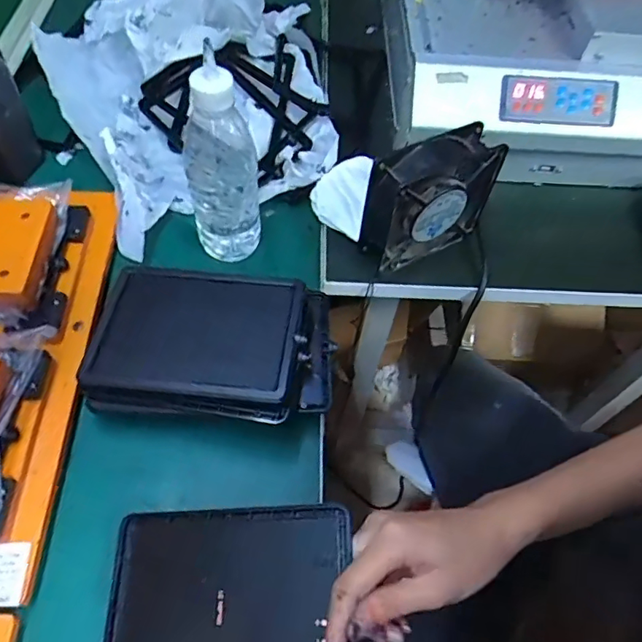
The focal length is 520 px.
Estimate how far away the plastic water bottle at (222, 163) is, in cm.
46.3
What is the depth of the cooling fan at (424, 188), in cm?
49.2
